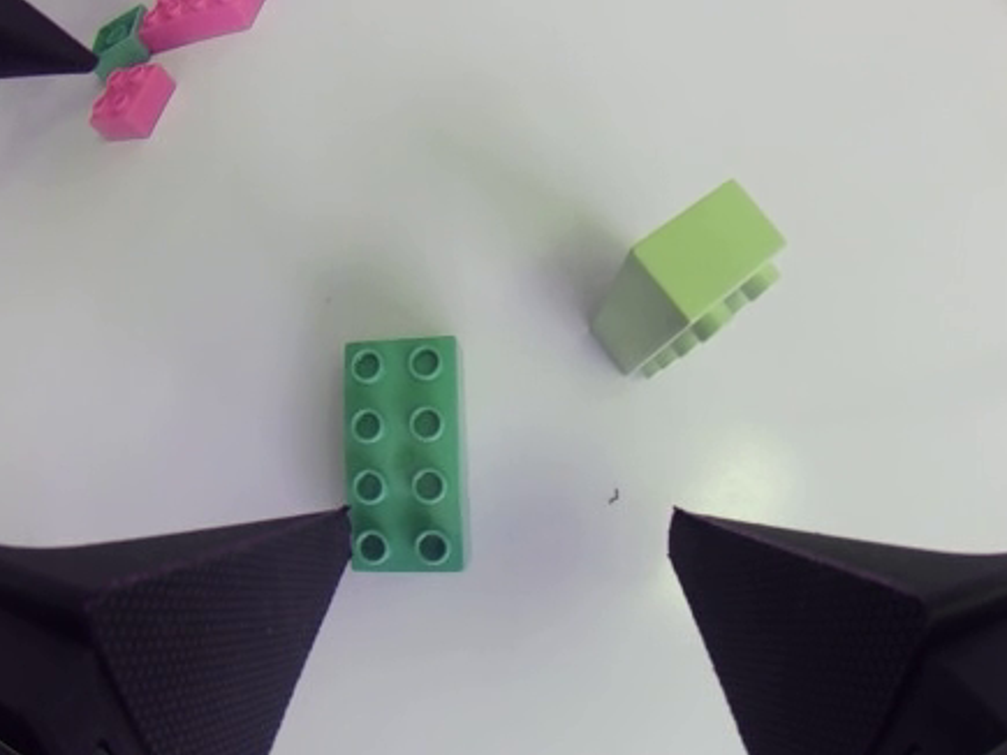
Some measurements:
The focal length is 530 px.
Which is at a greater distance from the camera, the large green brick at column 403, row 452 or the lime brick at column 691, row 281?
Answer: Probably the large green brick.
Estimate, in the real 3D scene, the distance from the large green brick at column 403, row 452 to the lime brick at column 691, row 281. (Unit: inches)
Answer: Just about 3.2 inches.
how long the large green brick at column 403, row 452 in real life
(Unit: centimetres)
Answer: Estimated 6.1 centimetres.
